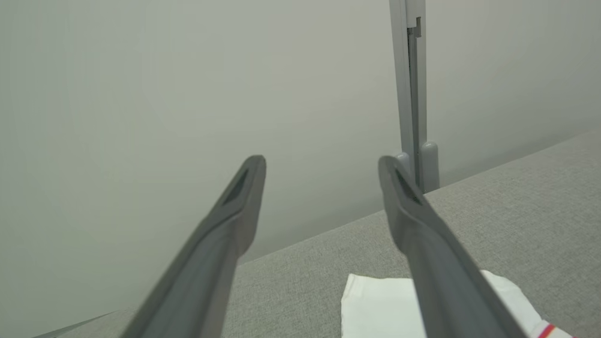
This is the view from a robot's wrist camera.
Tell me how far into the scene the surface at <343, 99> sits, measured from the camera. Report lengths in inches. Approximately 20.6 inches.
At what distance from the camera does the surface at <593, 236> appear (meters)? It's 0.230 meters away.
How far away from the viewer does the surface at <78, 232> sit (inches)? Roughly 23.7 inches.
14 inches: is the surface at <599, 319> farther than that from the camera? No.
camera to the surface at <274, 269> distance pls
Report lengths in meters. 0.325 meters, roughly.
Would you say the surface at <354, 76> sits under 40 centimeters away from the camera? No.
